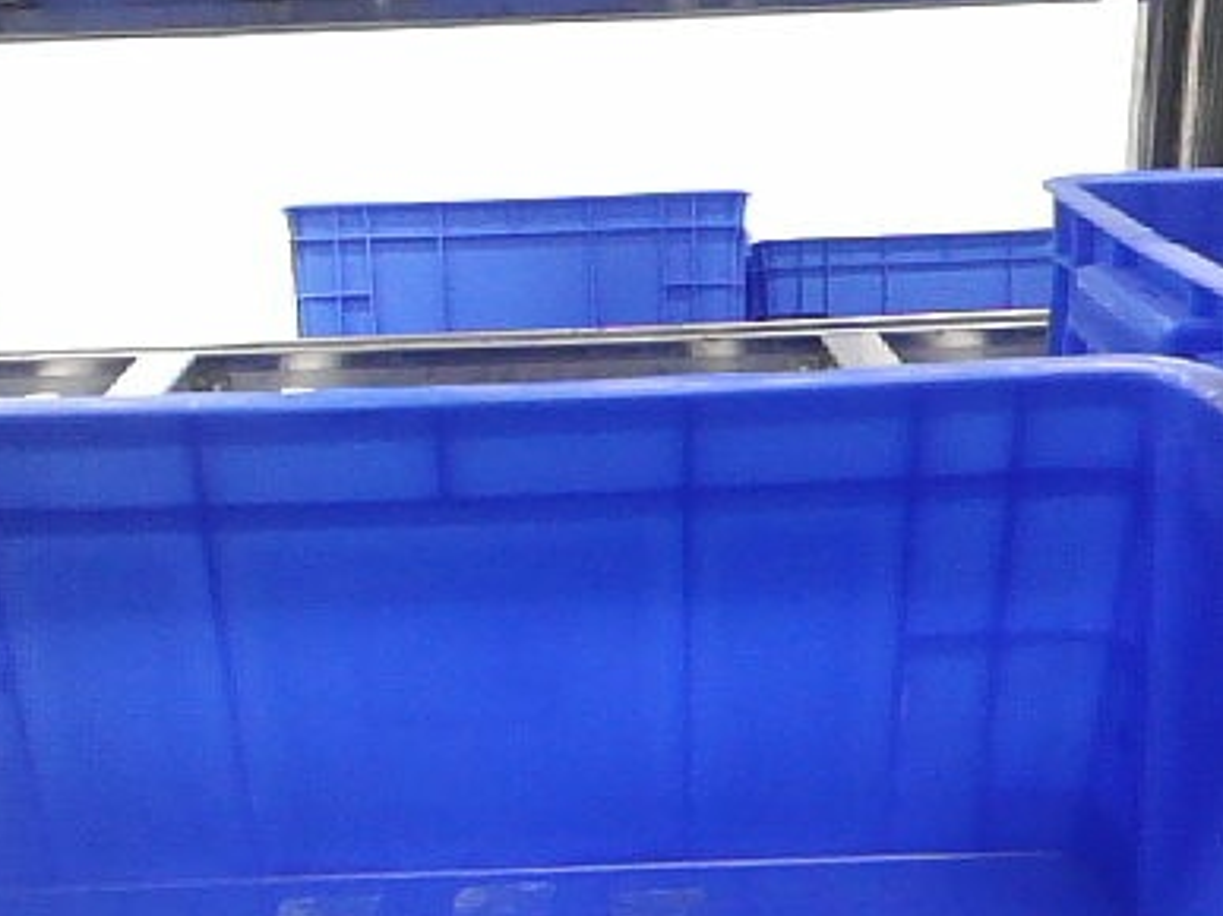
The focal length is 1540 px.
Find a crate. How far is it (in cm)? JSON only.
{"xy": [630, 260], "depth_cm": 117.0}
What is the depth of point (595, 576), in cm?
43.7
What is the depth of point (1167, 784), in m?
0.420
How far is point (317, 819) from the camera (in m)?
0.473
